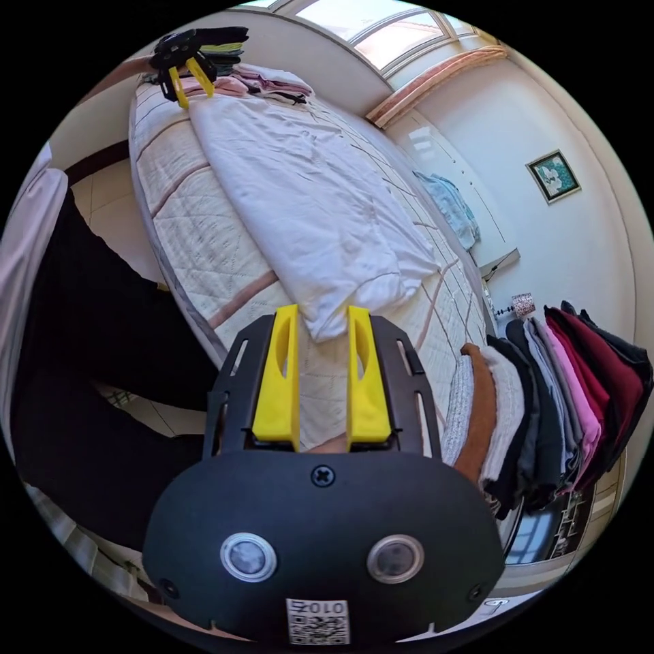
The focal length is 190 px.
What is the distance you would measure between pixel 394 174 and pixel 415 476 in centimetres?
99.2

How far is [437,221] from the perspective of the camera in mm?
844

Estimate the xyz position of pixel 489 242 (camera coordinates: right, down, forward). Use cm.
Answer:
(157.9, -88.9, 132.9)

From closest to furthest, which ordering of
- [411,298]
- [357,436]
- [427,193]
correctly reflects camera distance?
1. [357,436]
2. [411,298]
3. [427,193]

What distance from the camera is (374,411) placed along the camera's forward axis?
69 millimetres

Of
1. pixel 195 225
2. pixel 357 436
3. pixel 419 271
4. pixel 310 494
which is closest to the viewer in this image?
pixel 310 494

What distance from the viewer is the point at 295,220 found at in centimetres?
17.8

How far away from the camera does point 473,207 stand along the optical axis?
126.8 cm

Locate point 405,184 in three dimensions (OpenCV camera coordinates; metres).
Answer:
(0.358, -0.692, 0.679)

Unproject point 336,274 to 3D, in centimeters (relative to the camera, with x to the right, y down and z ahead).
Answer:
(0.8, -5.8, 18.3)

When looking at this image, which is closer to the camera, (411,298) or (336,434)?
(336,434)

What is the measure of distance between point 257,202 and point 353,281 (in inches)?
5.22

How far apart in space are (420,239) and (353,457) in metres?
0.571

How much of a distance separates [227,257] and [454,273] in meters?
0.773

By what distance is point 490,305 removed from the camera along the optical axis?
1586mm

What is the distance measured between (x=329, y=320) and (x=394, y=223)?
1.145 feet

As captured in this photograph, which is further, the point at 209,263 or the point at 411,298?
the point at 411,298

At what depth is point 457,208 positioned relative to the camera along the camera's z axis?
1165 millimetres

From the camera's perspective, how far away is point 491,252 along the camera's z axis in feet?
4.449

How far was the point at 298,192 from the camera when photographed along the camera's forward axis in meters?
0.190

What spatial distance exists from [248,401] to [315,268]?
0.461ft

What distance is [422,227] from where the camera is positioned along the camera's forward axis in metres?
0.547

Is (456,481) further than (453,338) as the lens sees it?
No
